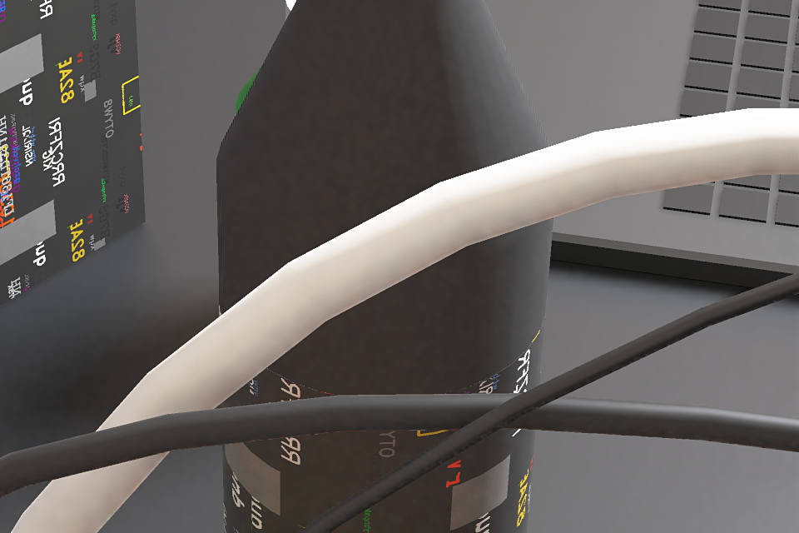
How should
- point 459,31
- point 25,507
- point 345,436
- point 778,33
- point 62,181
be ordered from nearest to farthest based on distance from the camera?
point 459,31, point 345,436, point 25,507, point 62,181, point 778,33

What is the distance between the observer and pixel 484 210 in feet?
1.231

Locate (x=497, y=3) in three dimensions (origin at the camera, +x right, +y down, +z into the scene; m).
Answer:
(0.037, -0.100, 0.914)

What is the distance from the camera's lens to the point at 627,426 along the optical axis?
1.213 feet

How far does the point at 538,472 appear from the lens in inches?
28.60

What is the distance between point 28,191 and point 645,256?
20.5cm

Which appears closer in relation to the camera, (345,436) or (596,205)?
(345,436)

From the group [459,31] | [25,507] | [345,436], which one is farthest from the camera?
[25,507]

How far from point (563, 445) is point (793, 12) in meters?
0.255

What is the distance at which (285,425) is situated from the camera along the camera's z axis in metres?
0.358

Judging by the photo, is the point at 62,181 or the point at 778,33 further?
the point at 778,33

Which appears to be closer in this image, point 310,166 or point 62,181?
point 310,166

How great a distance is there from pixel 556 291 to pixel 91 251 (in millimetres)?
157

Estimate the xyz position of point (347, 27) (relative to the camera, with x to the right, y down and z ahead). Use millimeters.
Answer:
(-11, -49, 491)

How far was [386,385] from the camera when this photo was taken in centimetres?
52.1

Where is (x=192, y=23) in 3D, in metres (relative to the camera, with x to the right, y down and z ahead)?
(-0.080, -0.093, 0.919)

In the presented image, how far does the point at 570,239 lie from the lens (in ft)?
2.627

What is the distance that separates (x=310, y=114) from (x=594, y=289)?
313 mm

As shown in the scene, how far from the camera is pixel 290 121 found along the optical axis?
50.2 centimetres

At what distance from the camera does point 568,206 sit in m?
0.380

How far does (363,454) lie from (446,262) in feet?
0.183

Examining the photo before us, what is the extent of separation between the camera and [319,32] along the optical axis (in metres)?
0.495

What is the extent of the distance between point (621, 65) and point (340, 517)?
541 mm
